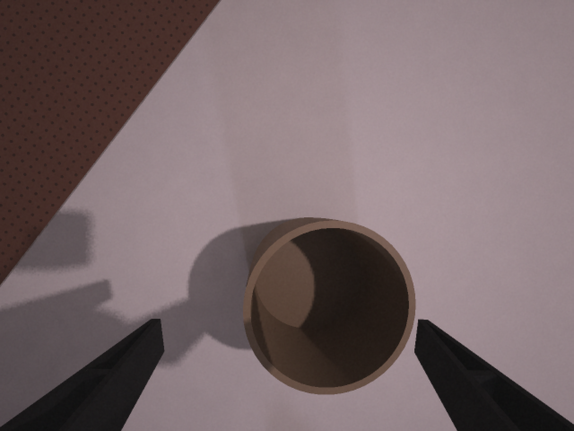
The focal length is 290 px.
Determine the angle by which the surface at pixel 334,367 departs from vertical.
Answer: 0°
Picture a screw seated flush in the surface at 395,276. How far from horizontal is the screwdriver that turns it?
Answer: 0°
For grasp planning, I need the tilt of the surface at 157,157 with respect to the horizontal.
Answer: 0°
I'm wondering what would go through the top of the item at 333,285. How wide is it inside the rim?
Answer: 82 millimetres
